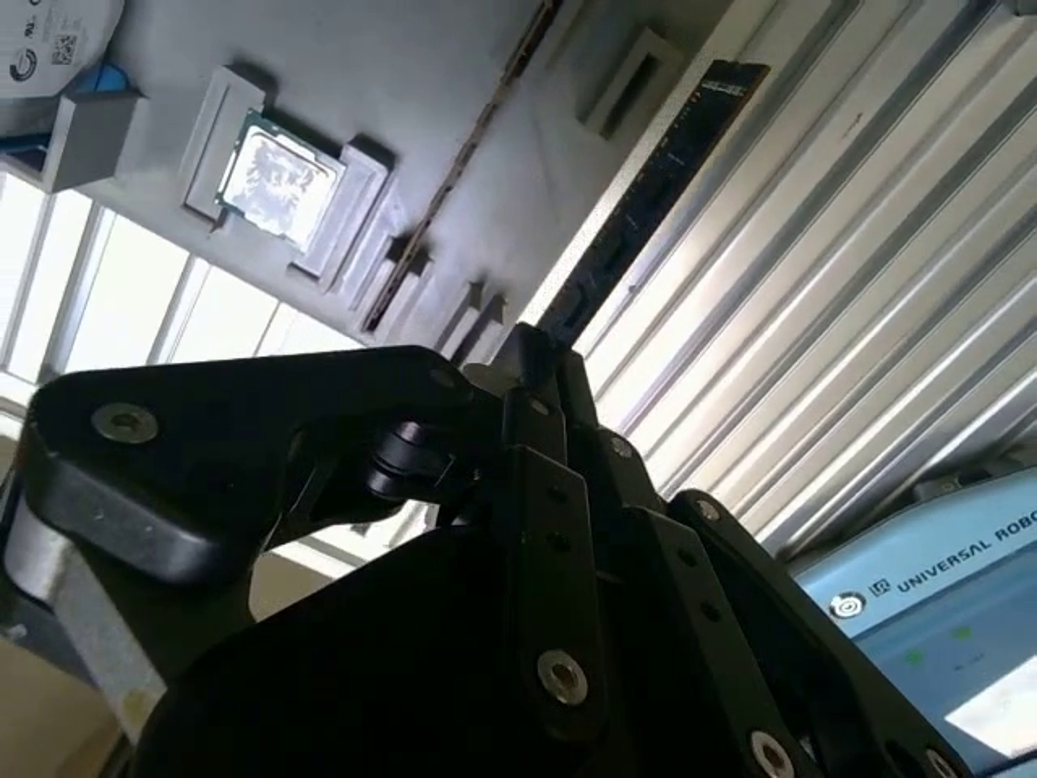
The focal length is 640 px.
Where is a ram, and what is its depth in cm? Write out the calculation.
Position in the image: (650, 196)
Endpoints: (551, 334), (743, 63)
Size in the image = √((743 − 551)² + (334 − 63)²) = 332 px
True size ≈ 7.3 cm
Distance from the camera = focal length × true size ÷ size in the image = 640 × 7.3 ÷ 332 = 14.1 cm
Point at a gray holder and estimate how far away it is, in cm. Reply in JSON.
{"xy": [360, 205], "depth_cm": 23.6}
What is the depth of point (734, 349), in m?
0.284
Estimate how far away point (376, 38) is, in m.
0.218
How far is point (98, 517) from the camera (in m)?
0.065
